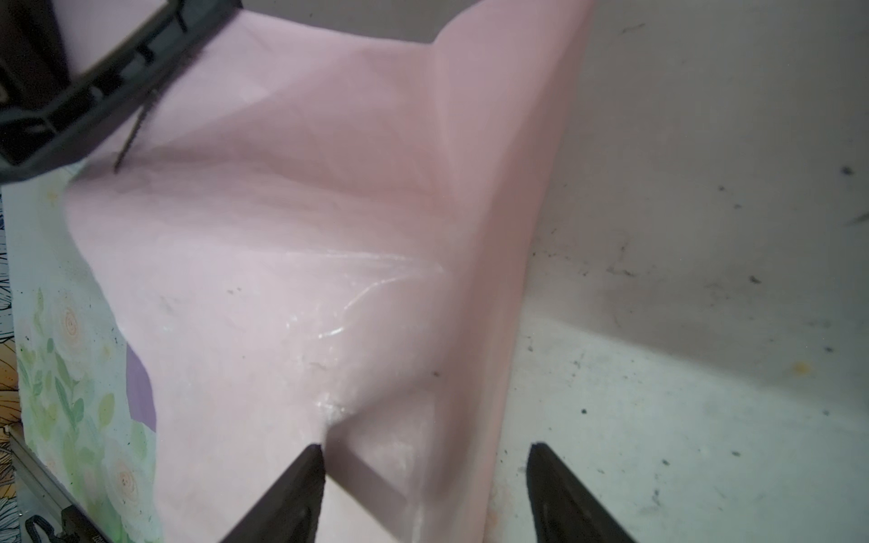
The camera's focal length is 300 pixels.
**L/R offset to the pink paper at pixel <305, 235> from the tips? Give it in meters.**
Best guess: 0.030m to the left.

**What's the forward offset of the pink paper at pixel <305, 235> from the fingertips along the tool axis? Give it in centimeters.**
Looks like 1.3cm.

